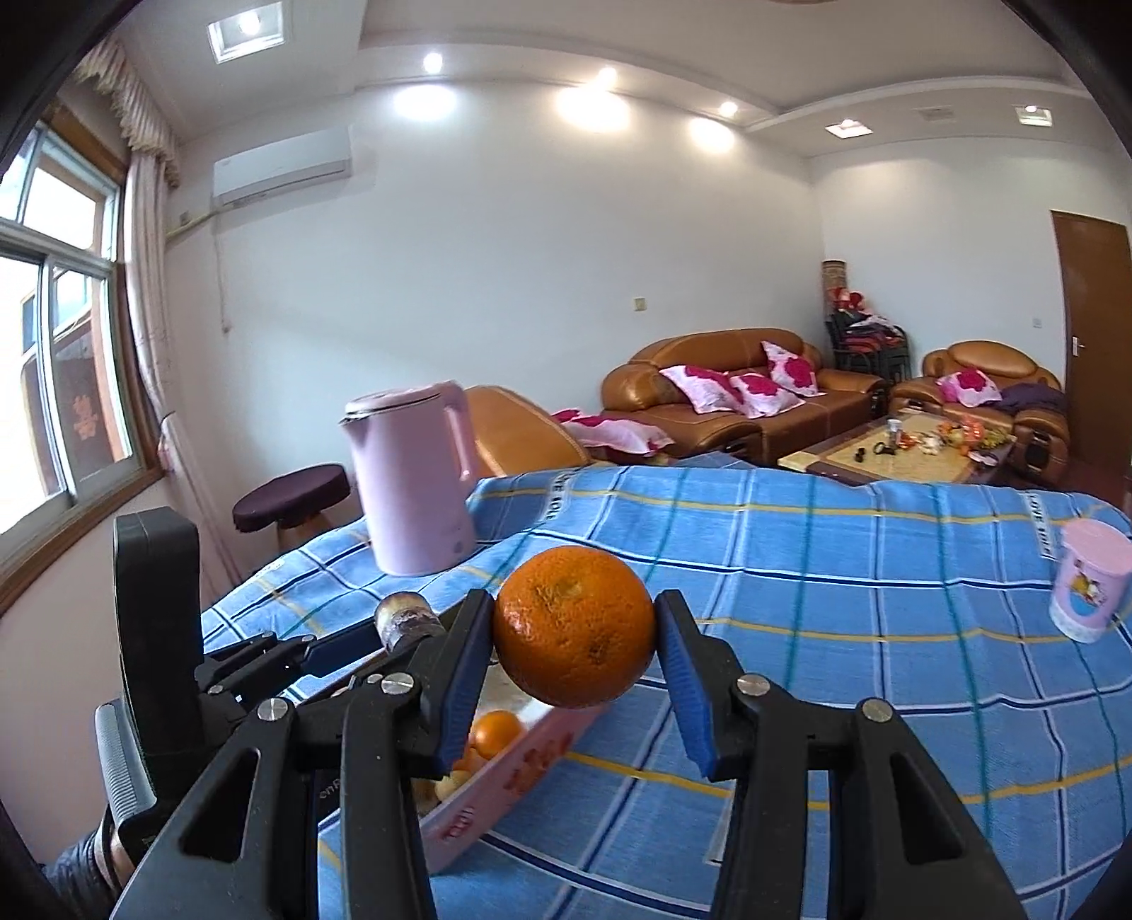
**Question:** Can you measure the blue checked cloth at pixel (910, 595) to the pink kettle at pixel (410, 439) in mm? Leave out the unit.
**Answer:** 538

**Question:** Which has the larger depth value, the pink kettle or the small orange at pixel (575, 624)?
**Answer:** pink kettle

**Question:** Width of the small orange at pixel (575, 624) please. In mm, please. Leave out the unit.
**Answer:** 42

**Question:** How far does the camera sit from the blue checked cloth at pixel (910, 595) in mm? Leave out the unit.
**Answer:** 304

